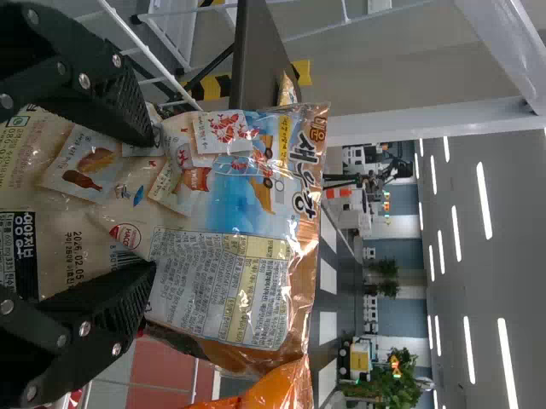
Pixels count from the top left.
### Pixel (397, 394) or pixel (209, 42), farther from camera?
Pixel (397, 394).

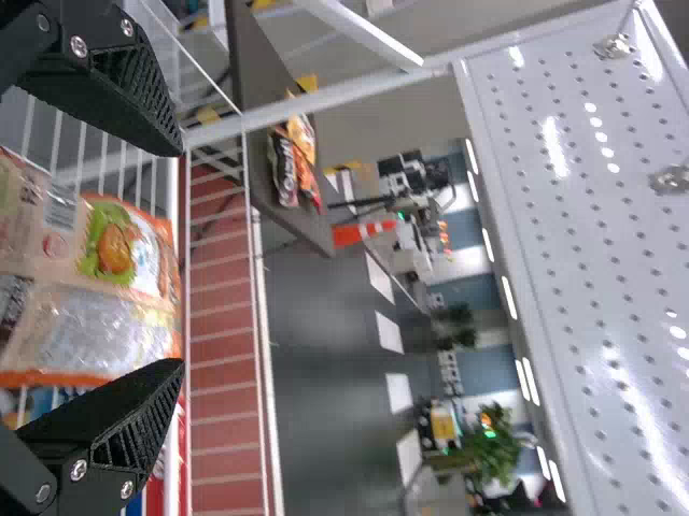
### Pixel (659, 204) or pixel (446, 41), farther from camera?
Pixel (446, 41).

